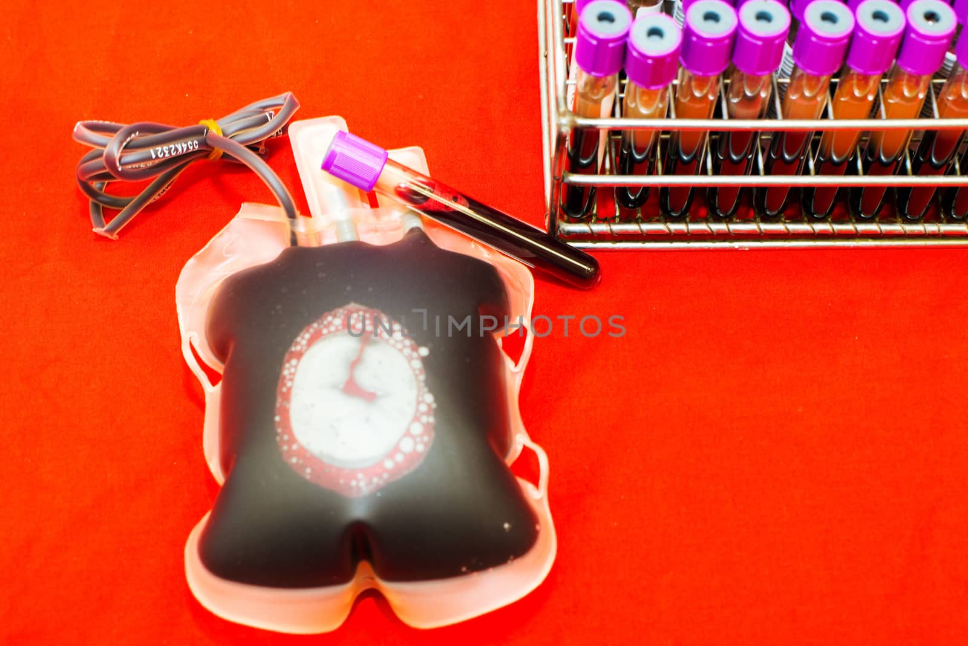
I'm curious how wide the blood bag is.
102 millimeters

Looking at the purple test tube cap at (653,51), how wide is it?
16 millimeters

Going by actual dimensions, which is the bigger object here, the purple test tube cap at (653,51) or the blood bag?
the blood bag

